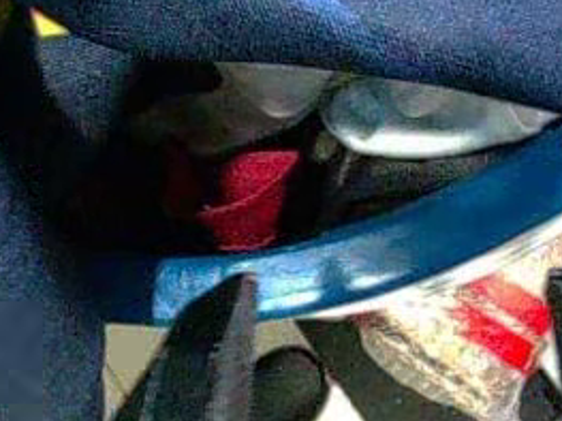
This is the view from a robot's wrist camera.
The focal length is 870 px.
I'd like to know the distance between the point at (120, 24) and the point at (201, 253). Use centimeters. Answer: 8.7 cm
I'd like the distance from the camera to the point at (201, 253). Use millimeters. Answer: 187 mm
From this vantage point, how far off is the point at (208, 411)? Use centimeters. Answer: 8.3 cm
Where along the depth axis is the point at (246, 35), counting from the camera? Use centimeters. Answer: 10.6 cm
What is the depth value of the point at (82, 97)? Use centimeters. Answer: 16.4 cm
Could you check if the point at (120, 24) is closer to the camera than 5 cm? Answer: No
